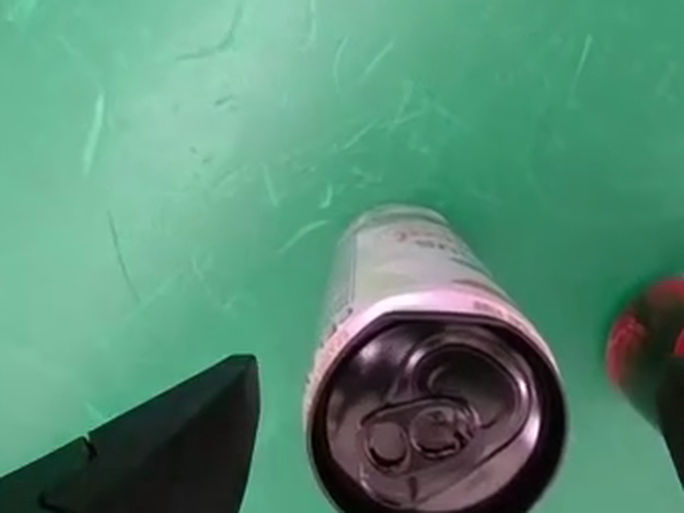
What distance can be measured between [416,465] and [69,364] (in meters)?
0.22

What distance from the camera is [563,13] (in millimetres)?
286

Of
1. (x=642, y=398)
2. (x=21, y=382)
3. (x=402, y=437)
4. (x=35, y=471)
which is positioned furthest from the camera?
(x=21, y=382)

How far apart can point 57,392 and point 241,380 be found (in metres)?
0.25

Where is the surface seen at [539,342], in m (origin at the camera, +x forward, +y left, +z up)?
(0.138, -0.043, -0.019)

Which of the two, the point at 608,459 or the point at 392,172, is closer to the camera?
the point at 392,172

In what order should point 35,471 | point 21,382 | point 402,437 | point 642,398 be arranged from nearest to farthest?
point 35,471, point 402,437, point 642,398, point 21,382

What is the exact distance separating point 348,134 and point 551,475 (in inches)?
7.52

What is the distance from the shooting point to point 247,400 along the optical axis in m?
0.10

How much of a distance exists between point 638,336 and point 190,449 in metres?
0.26

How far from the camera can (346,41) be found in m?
0.29

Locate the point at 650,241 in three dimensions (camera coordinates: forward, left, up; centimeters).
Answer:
(30.5, -15.0, 0.7)

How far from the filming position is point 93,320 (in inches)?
12.11

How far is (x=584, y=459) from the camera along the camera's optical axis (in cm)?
32.6

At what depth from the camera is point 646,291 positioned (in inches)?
12.04

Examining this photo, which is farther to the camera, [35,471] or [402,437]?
[402,437]

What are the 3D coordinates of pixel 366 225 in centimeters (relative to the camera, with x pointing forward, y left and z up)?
(27.6, -1.1, 1.3)

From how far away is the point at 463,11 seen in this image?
11.23 inches

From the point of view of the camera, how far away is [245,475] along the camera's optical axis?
0.10m

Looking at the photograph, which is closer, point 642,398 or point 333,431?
point 333,431

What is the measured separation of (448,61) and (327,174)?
74mm

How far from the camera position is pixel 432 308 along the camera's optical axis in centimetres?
13.8

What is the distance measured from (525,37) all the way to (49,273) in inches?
9.36
